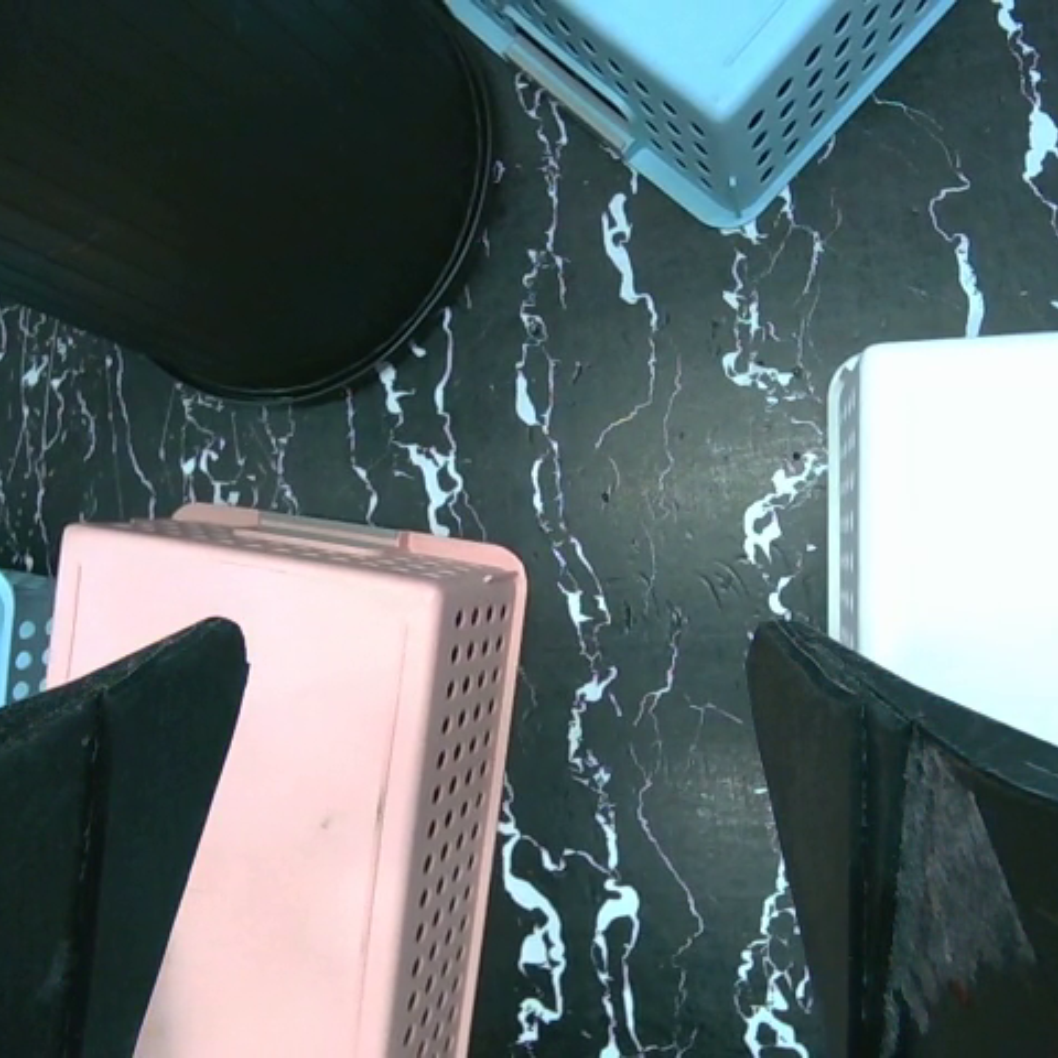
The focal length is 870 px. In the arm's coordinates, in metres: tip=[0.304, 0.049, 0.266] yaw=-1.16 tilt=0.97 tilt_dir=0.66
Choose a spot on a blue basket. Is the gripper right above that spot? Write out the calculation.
Blue basket: pixel (713, 98)
Spot straight below the gripper: (700, 600)
Gap right in the picture ~ 0.018 m
Gap up in the picture ~ 0.182 m
Picture right, in the arm's axes = (cos(yaw), sin(yaw)) = (cos(-1.16), sin(-1.16)) = (0.399, -0.917)
Picture up, in the arm's axes = (-sin(yaw), cos(yaw)) = (0.917, 0.399)
Move = gap right * picture right + gap up * picture up = 0.018 * (0.399, -0.917) + 0.182 * (0.917, 0.399) = (0.174, 0.056) m
Target = tip + move = (0.304, 0.049) + (0.174, 0.056) = (0.478, 0.105) m
Length of the move = sqrt(0.174**2 + 0.056**2) = 0.183 m
Lined up (within 0.02 m)? 0.183 >= 0.02, so no
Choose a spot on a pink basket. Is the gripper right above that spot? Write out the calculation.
Pink basket: pixel (327, 935)
Spot straight below the gripper: (700, 600)
Gap right in the picture ~ -0.138 m
Gap up in the picture ~ -0.134 m
Picture right, in the arm's axes = (cos(yaw), sin(yaw)) = (cos(-1.16), sin(-1.16)) = (0.399, -0.917)
Picture up, in the arm's axes = (-sin(yaw), cos(yaw)) = (0.917, 0.399)
Move = gap right * picture right + gap up * picture up = -0.138 * (0.399, -0.917) + (-0.134) * (0.917, 0.399) = (-0.178, 0.073) m
Target = tip + move = (0.304, 0.049) + (-0.178, 0.073) = (0.126, 0.122) m
Length of the move = sqrt((-0.178)**2 + 0.073**2) = 0.192 m
Lined up (within 0.02 m)? 0.192 >= 0.02, so no
